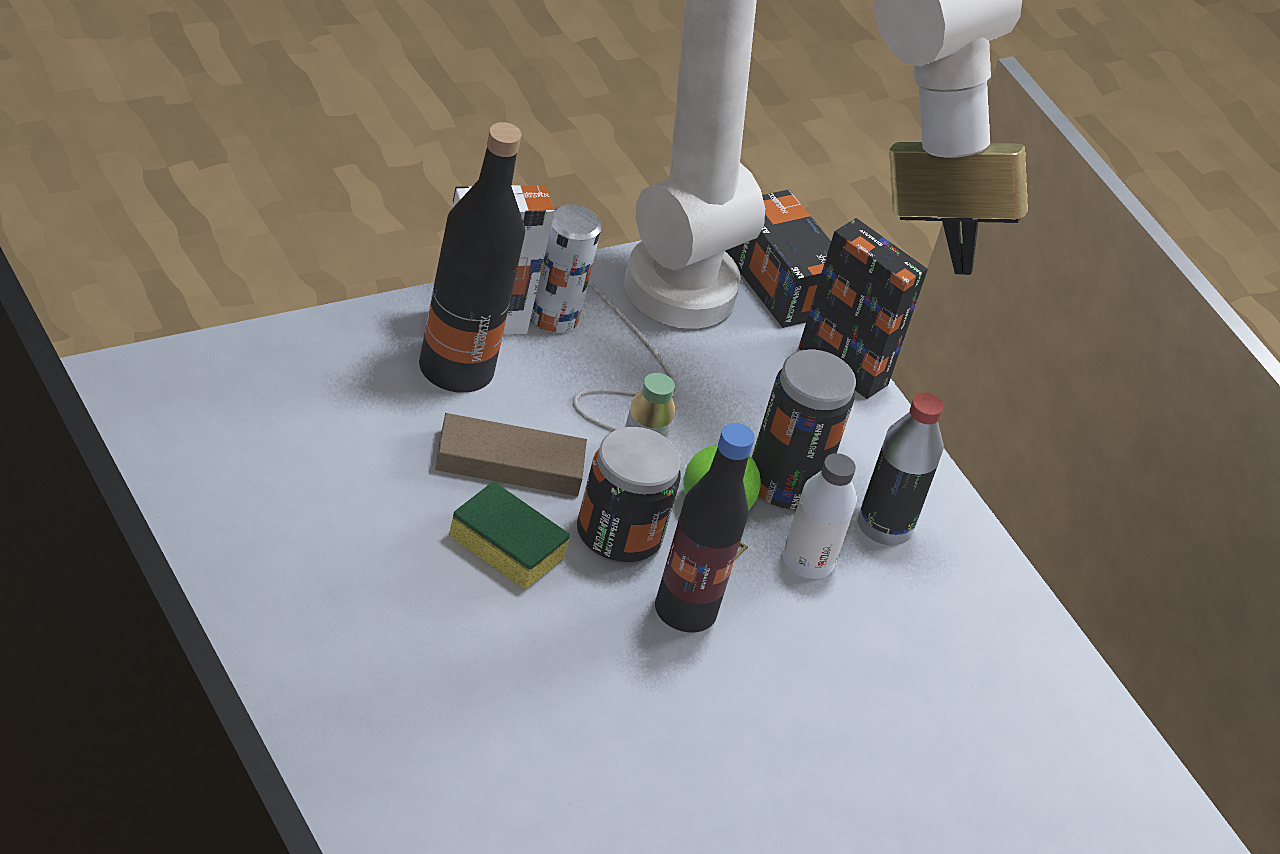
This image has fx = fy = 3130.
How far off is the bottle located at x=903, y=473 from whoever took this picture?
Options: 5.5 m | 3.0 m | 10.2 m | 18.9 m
3.0 m

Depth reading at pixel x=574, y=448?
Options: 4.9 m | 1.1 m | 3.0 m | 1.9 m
3.0 m

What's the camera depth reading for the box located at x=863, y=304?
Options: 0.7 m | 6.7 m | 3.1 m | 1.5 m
3.1 m

